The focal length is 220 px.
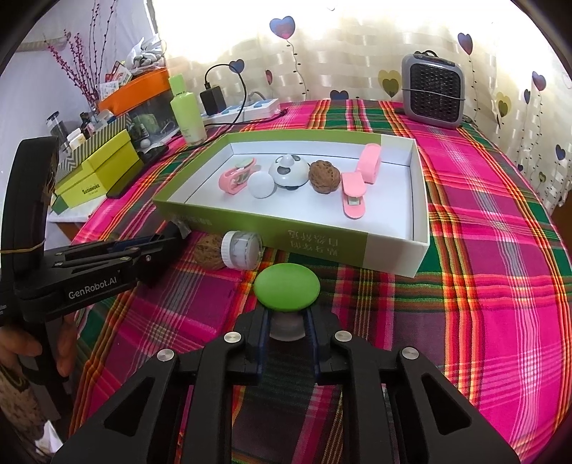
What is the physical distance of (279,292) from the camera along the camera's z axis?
105 millimetres

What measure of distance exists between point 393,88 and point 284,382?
59.8cm

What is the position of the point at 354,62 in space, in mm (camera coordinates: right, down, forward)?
(170, -427, 379)

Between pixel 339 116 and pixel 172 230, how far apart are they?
34.4cm

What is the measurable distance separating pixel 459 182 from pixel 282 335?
23.7 centimetres

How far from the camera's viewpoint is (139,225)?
0.24 m

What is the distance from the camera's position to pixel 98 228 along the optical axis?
0.877 feet

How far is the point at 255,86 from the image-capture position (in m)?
0.50

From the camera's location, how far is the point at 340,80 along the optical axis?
0.42m

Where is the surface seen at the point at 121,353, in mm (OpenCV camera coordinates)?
(-134, 94, 125)

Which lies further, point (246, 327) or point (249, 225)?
point (249, 225)

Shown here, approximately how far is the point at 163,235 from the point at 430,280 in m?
0.21

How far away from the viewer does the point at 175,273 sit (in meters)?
0.17

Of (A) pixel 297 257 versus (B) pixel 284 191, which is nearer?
(A) pixel 297 257

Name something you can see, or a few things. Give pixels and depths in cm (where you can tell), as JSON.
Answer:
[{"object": "box", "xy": [358, 246], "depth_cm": 12.7}, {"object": "tablecloth", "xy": [483, 303]}, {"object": "green-topped knob", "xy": [287, 285], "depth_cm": 10.8}]

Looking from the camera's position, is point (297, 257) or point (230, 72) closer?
point (297, 257)

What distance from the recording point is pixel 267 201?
0.21m

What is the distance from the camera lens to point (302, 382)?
0.336ft
